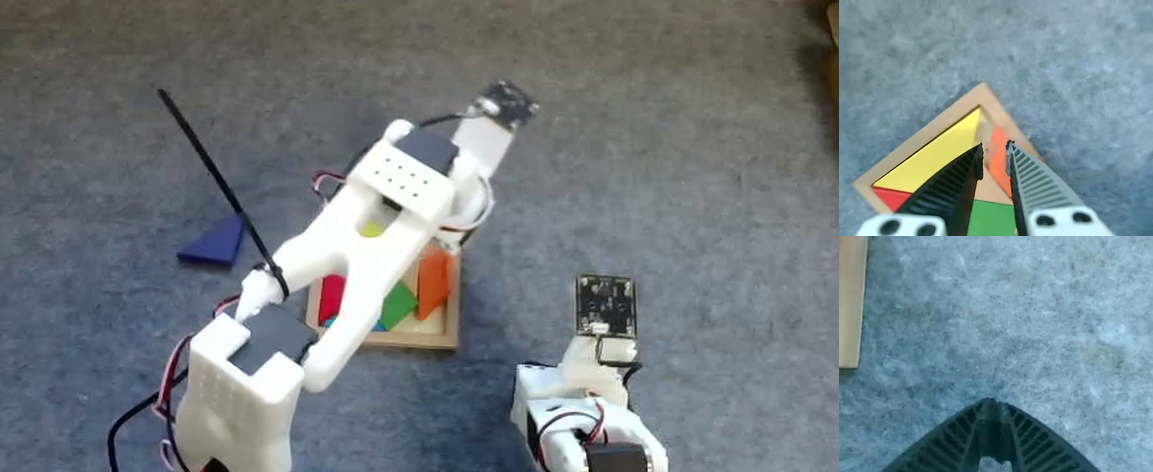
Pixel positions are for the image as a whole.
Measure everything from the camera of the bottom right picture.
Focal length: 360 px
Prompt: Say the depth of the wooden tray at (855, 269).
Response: ~14.4 cm

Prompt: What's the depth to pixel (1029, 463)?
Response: ~9.5 cm

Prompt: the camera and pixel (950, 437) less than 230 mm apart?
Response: yes

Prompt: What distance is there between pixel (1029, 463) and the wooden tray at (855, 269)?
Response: ~10.1 cm

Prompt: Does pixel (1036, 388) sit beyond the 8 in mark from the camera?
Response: no

